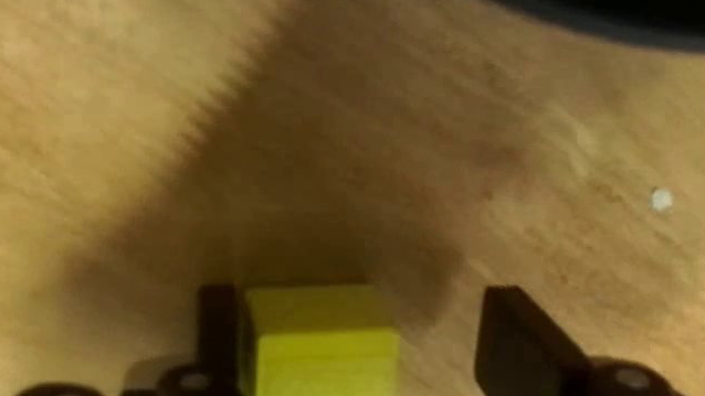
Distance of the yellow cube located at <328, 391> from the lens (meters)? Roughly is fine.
Roughly 0.15 meters.
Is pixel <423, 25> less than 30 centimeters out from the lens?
Yes.
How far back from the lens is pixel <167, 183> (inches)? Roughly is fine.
It's about 6 inches away.
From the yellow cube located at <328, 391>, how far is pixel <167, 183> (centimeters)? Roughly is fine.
roughly 5 centimeters
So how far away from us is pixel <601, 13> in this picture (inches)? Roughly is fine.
That's 4 inches.
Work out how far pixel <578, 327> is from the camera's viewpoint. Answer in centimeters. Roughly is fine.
19 centimeters or so.
